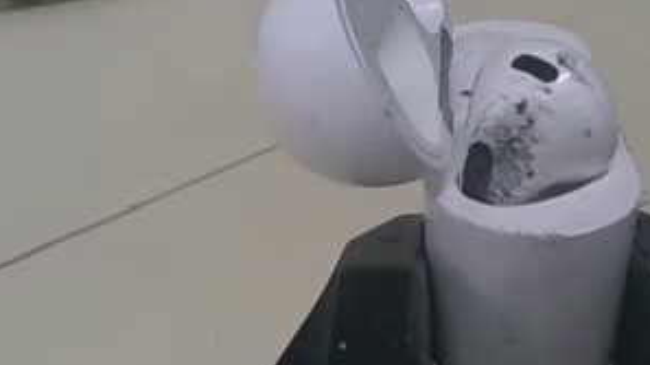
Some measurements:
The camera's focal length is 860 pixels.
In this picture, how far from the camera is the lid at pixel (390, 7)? ~0.082 m
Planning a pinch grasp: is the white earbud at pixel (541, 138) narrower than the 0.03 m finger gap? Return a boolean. true
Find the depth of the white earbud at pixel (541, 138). ~0.074 m
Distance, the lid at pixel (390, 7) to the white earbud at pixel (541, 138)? ~0.020 m
